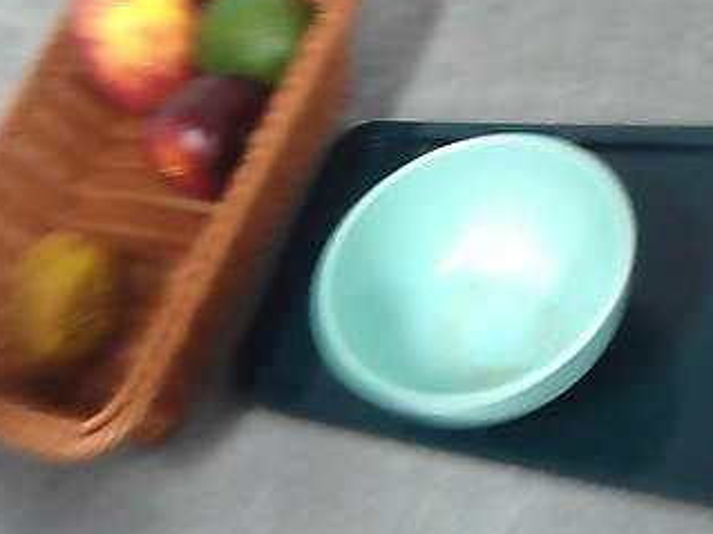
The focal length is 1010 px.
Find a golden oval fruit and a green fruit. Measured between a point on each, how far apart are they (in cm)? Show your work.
Golden oval fruit: at (65, 293), depth ≈ 48.1 cm
Green fruit: at (249, 32), depth ≈ 50.0 cm
Offset across the image ≈ 15.7 cm
Depth offset = 50.0 − 48.1 = 1.9 cm
Distance = √(offset across the image² + depth offset²) = √(15.7² + 1.9²) = 15.8 cm
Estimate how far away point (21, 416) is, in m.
0.444
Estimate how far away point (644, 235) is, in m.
0.419
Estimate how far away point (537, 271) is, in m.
0.421
